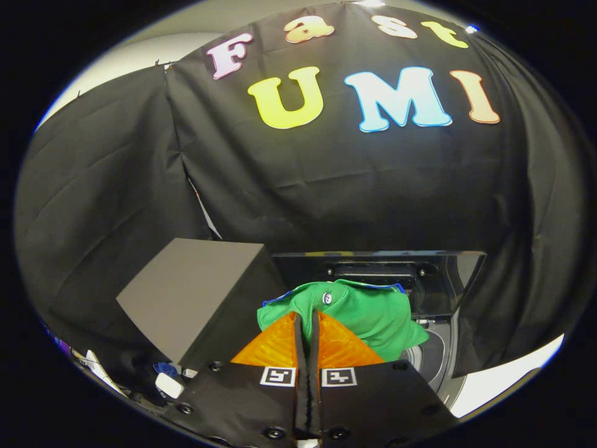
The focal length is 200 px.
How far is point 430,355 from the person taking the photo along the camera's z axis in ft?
0.924

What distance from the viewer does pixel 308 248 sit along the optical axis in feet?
3.485

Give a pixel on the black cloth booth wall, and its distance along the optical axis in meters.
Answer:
[344,186], 0.822 meters

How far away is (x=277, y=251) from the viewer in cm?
113.3

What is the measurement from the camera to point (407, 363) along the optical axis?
0.184 ft

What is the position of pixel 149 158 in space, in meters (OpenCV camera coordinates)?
(-0.768, -0.387, 0.780)

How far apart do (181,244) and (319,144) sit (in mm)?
655

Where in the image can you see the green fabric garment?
[369,315]

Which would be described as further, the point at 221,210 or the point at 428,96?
the point at 221,210

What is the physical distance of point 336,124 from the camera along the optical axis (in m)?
0.702

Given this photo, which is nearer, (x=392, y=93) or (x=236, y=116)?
(x=392, y=93)

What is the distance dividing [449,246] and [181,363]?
1077 millimetres

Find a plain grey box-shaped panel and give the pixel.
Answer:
[189, 292]

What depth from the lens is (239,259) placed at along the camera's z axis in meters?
0.387

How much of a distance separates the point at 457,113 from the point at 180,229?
4.624ft

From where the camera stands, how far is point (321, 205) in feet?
2.961

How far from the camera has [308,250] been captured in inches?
42.10

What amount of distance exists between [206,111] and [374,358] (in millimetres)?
1119

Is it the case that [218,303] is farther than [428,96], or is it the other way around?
[428,96]

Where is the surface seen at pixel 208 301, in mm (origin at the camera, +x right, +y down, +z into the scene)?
(-157, 149, 302)
